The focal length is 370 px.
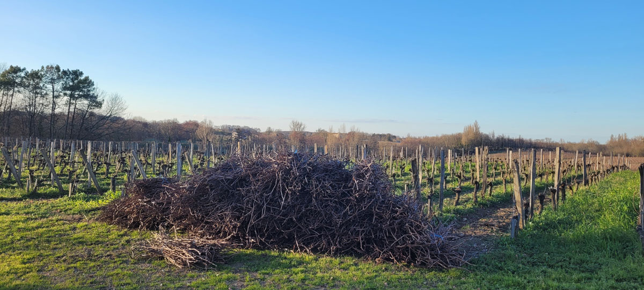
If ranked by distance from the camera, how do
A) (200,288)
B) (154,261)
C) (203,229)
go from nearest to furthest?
(200,288) → (154,261) → (203,229)

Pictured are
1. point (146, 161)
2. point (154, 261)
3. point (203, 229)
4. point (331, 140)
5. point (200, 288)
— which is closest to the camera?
point (200, 288)

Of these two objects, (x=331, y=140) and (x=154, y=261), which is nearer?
(x=154, y=261)

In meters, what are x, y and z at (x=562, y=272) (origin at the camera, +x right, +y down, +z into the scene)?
(3.36, 1.78, 5.14)

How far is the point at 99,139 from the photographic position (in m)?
39.8

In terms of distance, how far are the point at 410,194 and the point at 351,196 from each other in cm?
106

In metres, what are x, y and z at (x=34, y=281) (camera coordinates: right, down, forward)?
(-3.55, 1.69, 4.54)

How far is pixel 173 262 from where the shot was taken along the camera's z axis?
5.28 meters

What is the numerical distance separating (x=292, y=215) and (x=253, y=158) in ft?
5.30

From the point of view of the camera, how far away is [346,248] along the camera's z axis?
5910 mm

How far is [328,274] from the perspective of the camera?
5.02m

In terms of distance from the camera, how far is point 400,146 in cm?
4291

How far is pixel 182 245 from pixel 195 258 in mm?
345

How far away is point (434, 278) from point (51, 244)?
627 cm

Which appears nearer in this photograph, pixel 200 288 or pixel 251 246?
pixel 200 288

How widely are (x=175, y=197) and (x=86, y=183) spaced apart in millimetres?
7916

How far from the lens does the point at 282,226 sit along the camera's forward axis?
6176 millimetres

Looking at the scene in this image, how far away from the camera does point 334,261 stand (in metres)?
5.57

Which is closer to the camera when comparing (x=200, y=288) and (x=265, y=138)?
(x=200, y=288)

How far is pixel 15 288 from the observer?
4.34 metres

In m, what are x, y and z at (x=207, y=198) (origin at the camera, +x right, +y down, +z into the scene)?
(-2.07, 0.98, 6.67)

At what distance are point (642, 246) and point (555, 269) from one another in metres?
1.66

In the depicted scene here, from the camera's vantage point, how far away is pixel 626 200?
326 inches
